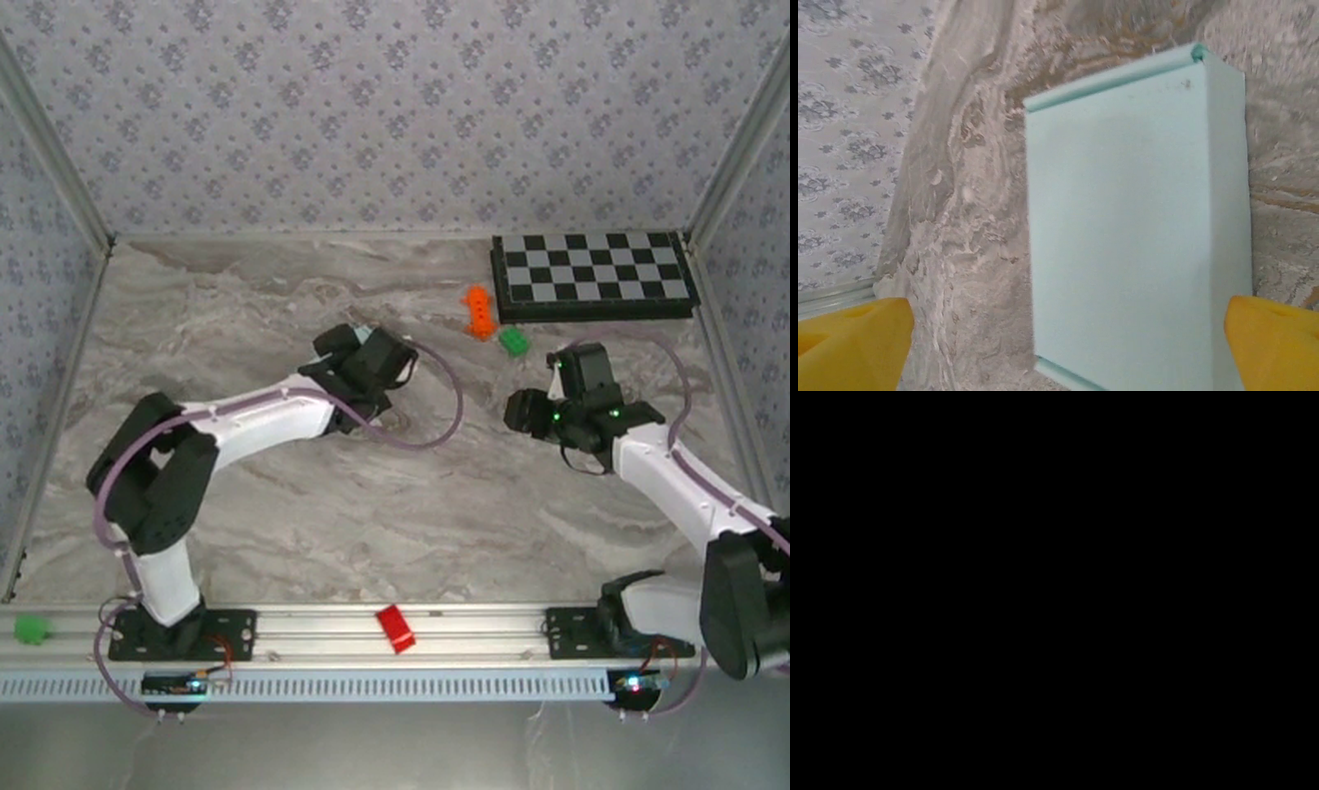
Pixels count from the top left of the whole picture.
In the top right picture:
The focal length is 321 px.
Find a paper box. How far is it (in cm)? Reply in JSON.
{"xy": [1136, 229], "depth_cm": 13.1}
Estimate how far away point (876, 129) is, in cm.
42.5
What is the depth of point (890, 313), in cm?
8.4
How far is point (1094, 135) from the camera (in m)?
0.144
